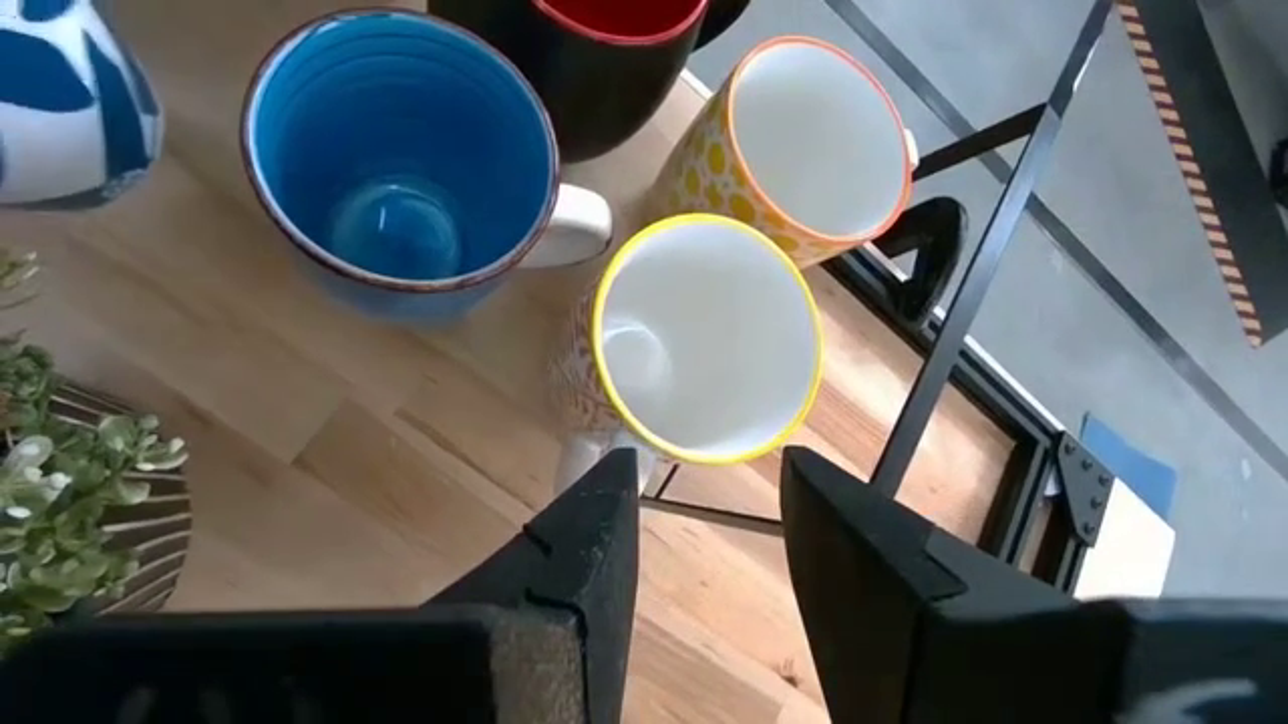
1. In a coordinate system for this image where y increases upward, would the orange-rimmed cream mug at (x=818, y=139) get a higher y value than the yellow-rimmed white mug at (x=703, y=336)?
yes
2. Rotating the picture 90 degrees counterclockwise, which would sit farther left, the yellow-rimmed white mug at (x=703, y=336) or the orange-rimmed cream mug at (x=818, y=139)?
the orange-rimmed cream mug
